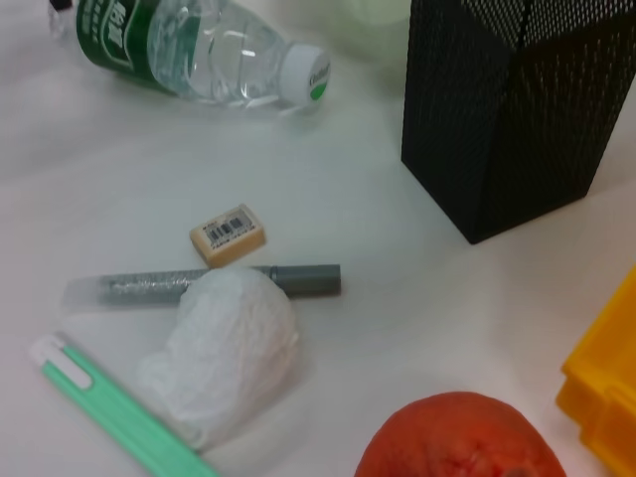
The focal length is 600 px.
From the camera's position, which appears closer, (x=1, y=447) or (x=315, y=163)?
(x=1, y=447)

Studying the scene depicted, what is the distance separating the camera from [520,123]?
9.62 inches

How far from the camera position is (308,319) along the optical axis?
0.903 feet

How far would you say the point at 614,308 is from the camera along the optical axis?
0.601 feet

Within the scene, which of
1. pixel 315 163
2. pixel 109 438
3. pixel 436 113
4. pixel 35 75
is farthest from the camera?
pixel 35 75

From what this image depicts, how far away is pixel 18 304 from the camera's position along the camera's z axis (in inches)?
11.35

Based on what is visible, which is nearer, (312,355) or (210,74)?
(312,355)

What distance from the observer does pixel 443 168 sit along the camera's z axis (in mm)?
294

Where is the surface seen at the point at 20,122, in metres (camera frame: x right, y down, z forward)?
(-0.187, -0.072, 0.374)

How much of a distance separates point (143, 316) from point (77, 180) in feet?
0.35

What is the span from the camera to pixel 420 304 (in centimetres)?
27.7

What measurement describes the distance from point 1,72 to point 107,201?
15.7cm

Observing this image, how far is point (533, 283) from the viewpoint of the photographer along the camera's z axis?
0.28 metres

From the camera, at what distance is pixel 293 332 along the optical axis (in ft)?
0.81

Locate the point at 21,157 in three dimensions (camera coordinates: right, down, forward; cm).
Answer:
(-17.7, -4.8, 35.4)

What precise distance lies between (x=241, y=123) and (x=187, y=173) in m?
0.05

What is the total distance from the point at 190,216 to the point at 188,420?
124mm

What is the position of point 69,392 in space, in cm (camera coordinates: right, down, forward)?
(-10.6, 6.3, 25.1)

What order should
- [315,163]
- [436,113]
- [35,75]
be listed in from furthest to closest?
[35,75] > [315,163] > [436,113]

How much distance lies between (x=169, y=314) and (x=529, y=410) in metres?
0.16

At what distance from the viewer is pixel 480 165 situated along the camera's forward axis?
0.860ft

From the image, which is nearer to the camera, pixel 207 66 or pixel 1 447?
pixel 1 447

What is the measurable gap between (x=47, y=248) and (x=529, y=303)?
238 millimetres
